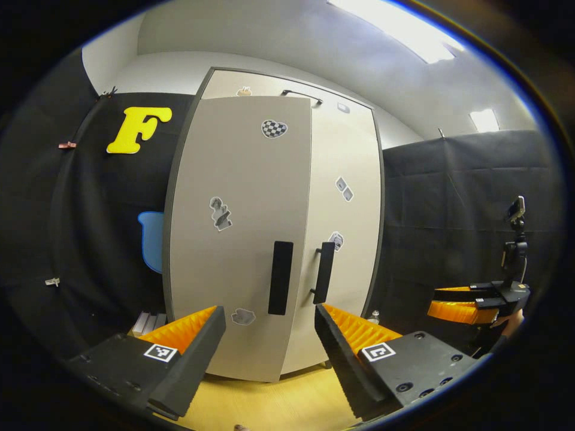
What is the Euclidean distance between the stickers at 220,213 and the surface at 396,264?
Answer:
52.6 in
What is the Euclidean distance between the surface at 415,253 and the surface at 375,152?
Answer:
38.9 in
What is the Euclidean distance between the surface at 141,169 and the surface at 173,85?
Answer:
29.1 in
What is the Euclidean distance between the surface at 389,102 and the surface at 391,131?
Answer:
18.8 in
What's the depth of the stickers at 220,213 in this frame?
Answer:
11.5 in
